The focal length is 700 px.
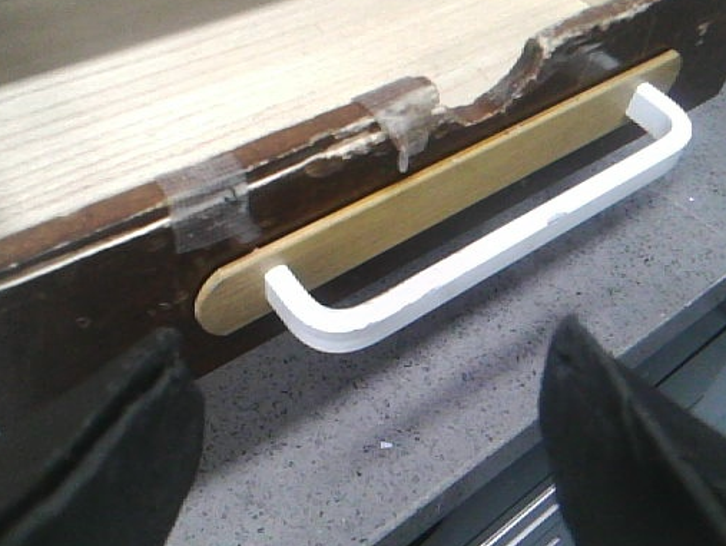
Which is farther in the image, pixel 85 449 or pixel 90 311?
pixel 90 311

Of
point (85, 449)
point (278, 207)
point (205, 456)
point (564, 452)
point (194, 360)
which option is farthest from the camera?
point (205, 456)

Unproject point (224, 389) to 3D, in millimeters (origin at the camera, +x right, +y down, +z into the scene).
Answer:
(-66, 55, 340)

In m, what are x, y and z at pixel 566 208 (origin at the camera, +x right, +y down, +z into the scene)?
(0.062, -0.020, 0.213)

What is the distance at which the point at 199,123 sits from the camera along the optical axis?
11.36 inches

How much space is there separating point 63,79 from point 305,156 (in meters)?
0.180

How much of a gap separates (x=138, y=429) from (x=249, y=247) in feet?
0.325

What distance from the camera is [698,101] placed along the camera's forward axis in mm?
298

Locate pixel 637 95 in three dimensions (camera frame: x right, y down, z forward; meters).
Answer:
(0.098, -0.063, 0.247)

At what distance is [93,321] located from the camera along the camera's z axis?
0.172m

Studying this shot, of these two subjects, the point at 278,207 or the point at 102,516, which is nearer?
the point at 102,516

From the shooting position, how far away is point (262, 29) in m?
0.332

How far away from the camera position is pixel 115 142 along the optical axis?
0.280 meters

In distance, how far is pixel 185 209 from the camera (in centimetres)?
16.5

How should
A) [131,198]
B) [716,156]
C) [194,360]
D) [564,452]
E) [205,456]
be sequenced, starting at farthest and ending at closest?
[716,156]
[205,456]
[194,360]
[131,198]
[564,452]

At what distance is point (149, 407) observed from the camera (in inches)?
3.71

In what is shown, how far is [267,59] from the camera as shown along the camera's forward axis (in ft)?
1.039

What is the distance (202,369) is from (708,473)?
6.52 inches

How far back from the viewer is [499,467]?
0.340 m

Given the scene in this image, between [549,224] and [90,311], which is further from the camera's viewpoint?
[549,224]

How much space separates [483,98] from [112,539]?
16.8cm

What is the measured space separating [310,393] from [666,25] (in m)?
0.218

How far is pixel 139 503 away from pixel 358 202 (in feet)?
0.396
